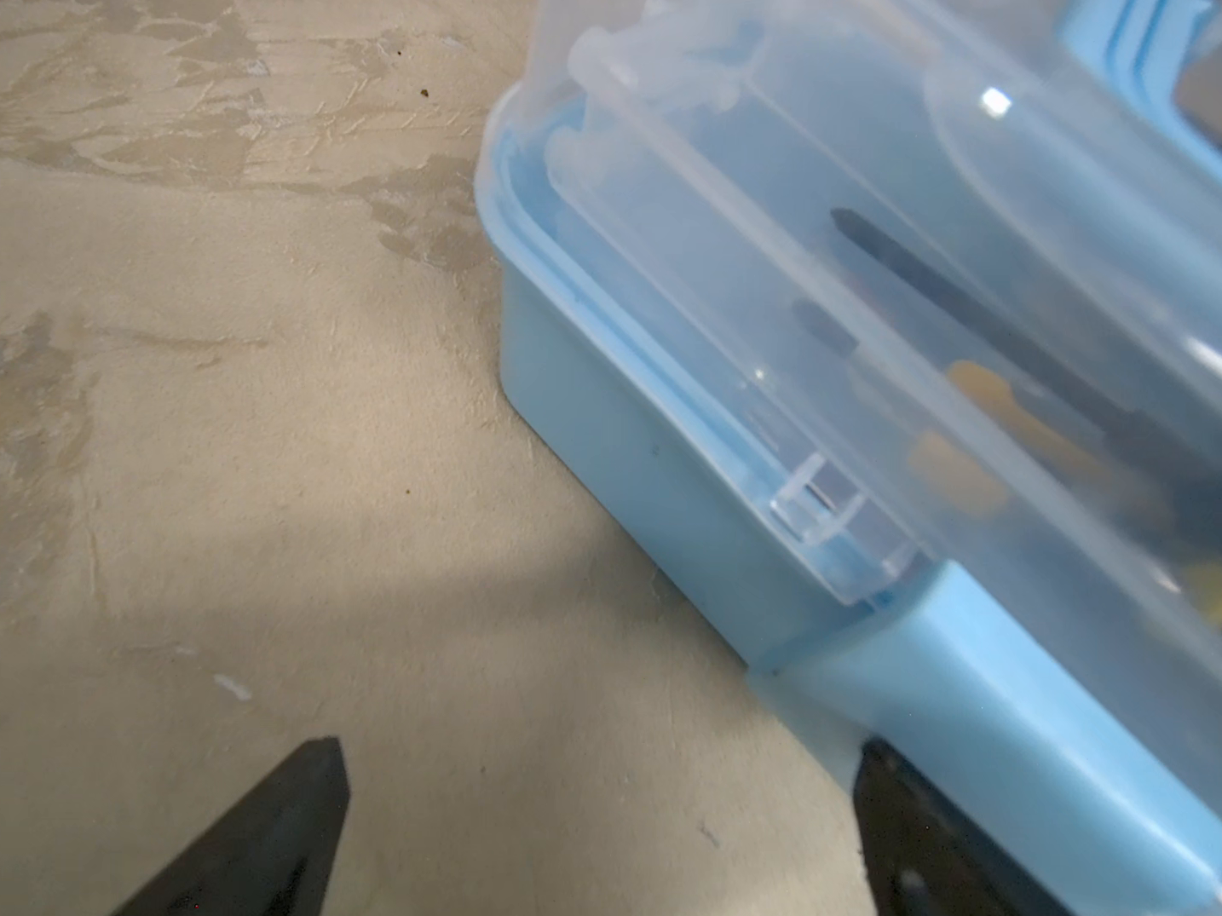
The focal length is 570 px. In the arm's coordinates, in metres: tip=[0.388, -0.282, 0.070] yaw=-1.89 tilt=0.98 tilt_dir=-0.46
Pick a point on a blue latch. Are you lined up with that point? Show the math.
Blue latch: at (988, 725)
Where the gripper would land, going straight down: (547, 782)
Offset right in the image ≈ 0.049 m
Offset up in the image ≈ 0.006 m
Image right, in the arm's axes = (cos(yaw), sin(yaw)) = (cos(-1.89), sin(-1.89)) = (-0.314, -0.949)
Image up, in the arm's axes = (-sin(yaw), cos(yaw)) = (0.949, -0.314)
Move = offset right × image right + offset up × image up = 0.049 × (-0.314, -0.949) + 0.006 × (0.949, -0.314) = (-0.010, -0.048) m
Goal = tip + move = (0.388, -0.282) + (-0.010, -0.048) = (0.378, -0.330) m
Length of the move = √((-0.010)² + (-0.048)²) = 0.049 m
Lined up (within 0.02 m)? 0.049 ≥ 0.02, so no
